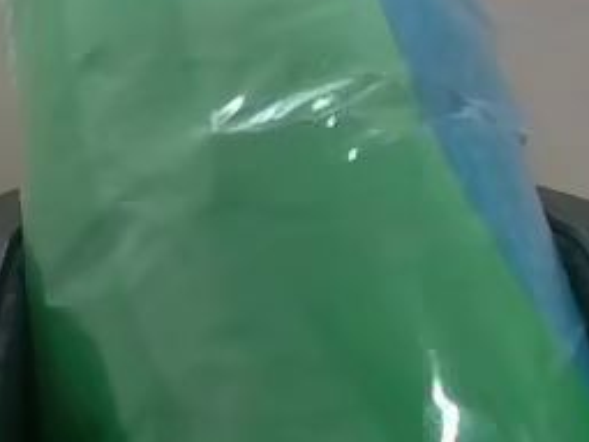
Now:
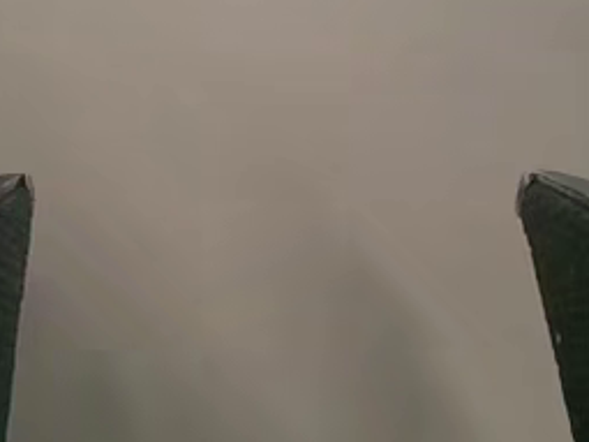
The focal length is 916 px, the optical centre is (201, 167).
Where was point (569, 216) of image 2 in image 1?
on the gripper
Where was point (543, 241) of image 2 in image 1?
on the gripper
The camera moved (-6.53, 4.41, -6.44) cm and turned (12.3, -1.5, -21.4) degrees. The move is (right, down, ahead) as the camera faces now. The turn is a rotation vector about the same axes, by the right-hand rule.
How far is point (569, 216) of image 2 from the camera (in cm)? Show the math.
In image 1: it moves with the camera, so can't triangulate
Estimated depth ≈ 8.9 cm
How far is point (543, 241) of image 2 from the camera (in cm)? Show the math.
In image 1: it moves with the camera, so can't triangulate
Estimated depth ≈ 9.7 cm
